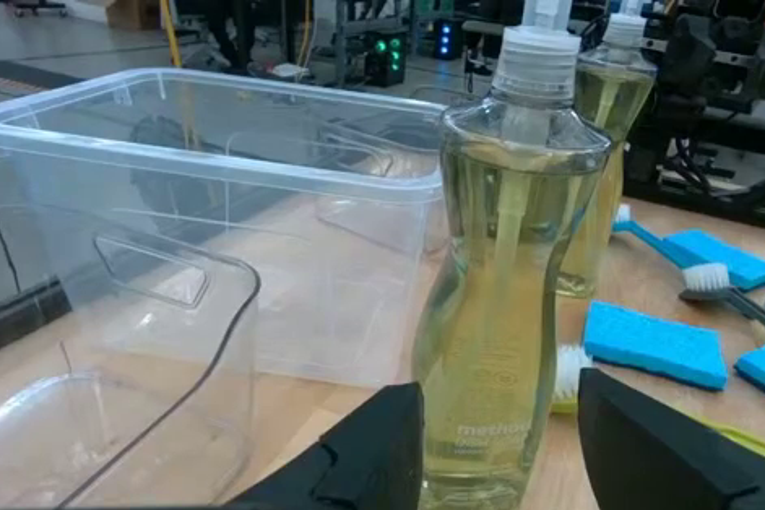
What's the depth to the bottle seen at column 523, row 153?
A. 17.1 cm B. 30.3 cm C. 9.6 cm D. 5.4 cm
A.
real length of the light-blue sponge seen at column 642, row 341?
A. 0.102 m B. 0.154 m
A.
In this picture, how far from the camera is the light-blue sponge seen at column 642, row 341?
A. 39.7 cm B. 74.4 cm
A.
